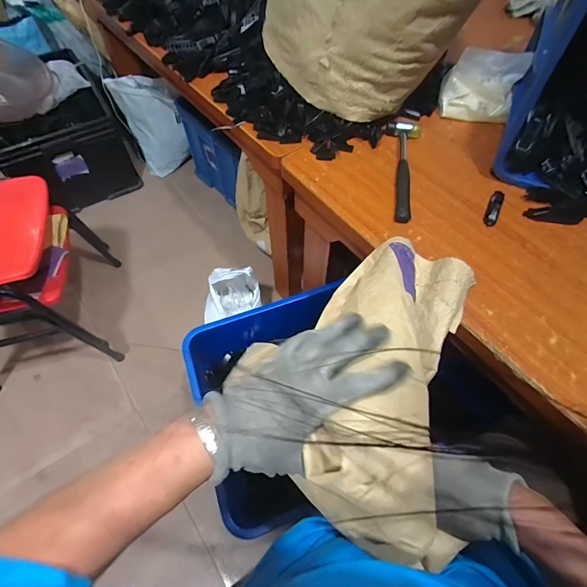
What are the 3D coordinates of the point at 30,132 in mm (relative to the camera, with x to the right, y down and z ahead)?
(-941, -575, 1276)

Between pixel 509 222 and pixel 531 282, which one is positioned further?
pixel 509 222

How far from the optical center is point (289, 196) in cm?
73.8

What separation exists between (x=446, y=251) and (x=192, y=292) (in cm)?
86.1

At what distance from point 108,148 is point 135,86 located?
0.876 feet

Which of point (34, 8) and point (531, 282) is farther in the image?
point (34, 8)

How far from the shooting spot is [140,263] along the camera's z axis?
125.3 centimetres

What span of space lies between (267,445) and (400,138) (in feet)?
1.938

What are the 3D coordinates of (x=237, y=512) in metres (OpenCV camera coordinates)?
(-0.095, 0.373, 0.608)

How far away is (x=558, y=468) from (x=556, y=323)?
0.209 metres

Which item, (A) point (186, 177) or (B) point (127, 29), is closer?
(B) point (127, 29)

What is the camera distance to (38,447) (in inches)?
37.77

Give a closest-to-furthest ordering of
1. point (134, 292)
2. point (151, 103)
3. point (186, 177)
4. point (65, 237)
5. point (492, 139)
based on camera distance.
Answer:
1. point (492, 139)
2. point (65, 237)
3. point (134, 292)
4. point (151, 103)
5. point (186, 177)

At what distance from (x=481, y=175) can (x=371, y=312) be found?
398mm

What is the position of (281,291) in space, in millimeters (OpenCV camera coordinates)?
(-37, -5, 1156)

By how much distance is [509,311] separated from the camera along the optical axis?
46.8 centimetres

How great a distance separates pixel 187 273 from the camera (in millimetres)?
1228

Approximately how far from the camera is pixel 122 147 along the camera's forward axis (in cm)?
135.1

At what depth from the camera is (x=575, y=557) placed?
273mm

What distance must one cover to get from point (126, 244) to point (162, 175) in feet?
1.244

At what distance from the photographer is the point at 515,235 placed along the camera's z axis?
0.540 m

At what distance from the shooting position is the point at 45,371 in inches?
41.99

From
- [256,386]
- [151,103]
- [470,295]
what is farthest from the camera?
[151,103]
